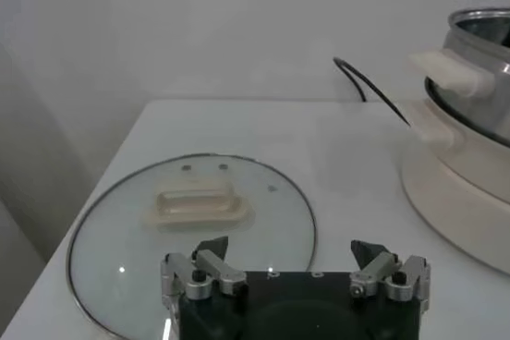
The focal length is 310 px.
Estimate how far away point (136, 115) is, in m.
0.648
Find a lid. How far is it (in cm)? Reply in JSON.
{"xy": [200, 198], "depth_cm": 34.7}
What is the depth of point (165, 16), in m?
0.535
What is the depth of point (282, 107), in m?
0.619
